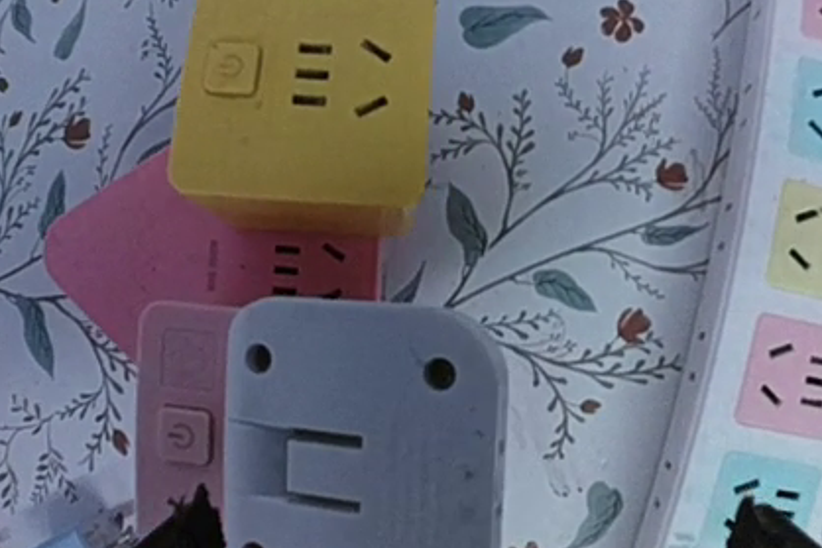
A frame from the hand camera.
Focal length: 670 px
If this photo were placed immediately to the left of another photo, would the pink socket block at (801, 362) be closer to the join than to this photo's outer edge? Format: JSON
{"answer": "yes"}
Passing an item from the spot of the pink socket block at (801, 362) to the spot of the yellow cube at (307, 73), which image direction does it move: right or left? Format: JSON
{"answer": "left"}
